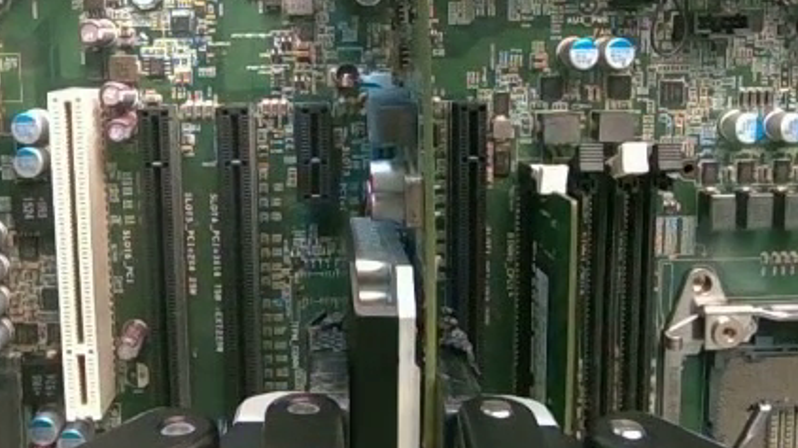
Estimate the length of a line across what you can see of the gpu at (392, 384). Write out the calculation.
Real size ≈ 1.2 cm
Opposite edges: (350, 386), (420, 384)
Apparent size = √((420 − 350)² + (386 − 384)²) = 70 px
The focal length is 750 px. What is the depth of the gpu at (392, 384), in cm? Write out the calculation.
Depth = focal length × real size ÷ apparent size = 750 × 1.2 ÷ 70 = 12.9 cm
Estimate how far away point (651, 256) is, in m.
0.20
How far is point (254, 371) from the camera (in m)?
0.21
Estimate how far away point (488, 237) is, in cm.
20.5
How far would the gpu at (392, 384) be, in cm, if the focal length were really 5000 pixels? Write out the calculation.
Depth = focal length × real size ÷ apparent size = 5000 × 1.2 ÷ 70 = 85.7 cm
